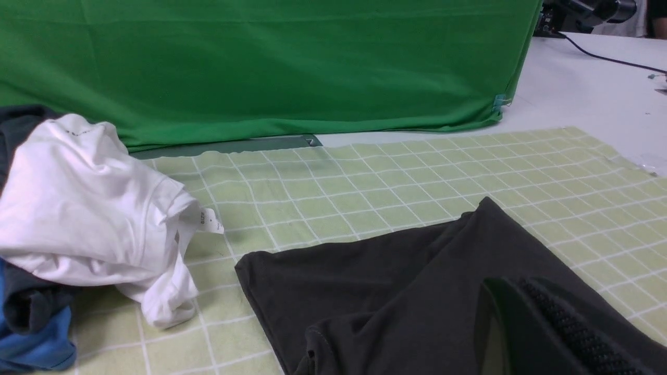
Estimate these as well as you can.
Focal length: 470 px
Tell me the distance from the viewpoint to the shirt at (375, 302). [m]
0.448 m
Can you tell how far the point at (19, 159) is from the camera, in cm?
34.7 cm
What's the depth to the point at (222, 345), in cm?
38.6 cm
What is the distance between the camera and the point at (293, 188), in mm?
589 mm
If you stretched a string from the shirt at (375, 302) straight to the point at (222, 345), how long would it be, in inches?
5.8 in
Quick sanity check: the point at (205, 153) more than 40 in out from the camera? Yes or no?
No
